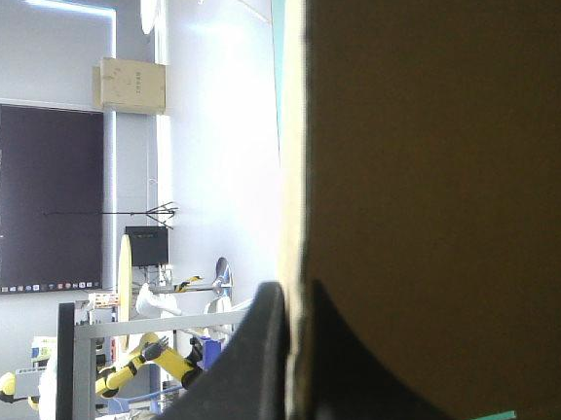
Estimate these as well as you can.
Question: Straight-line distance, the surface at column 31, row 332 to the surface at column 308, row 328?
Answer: The surface at column 31, row 332 and the surface at column 308, row 328 are 13.5 feet apart.

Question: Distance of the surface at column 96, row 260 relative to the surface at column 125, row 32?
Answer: The direct distance between the surface at column 125, row 32 and the surface at column 96, row 260 works out to 6.3 feet.

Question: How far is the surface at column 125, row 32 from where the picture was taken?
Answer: Seen from the camera, the surface at column 125, row 32 lies at a depth of 13.4 feet.

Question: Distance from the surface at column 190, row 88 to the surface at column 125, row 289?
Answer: The surface at column 190, row 88 lies at a distance from the surface at column 125, row 289 of about 5.5 feet.

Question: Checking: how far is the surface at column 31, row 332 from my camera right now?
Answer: The z-distance from the camera to the surface at column 31, row 332 is 12.0 feet.

